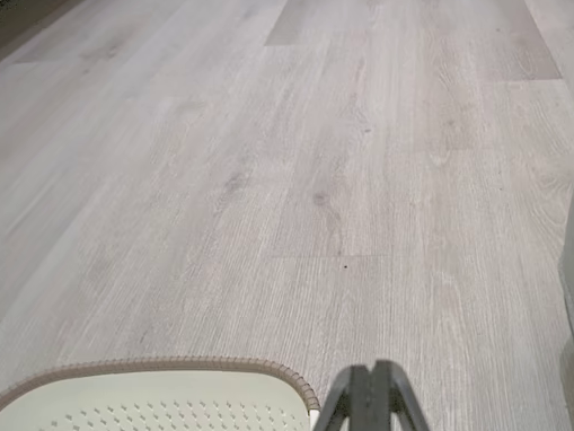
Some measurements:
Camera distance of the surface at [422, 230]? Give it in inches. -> about 34.3 inches
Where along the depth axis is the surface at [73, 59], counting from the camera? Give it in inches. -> about 72.0 inches
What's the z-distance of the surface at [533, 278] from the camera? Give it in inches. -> about 29.1 inches
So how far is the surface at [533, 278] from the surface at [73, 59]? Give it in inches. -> about 60.9 inches
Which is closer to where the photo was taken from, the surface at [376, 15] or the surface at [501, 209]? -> the surface at [501, 209]
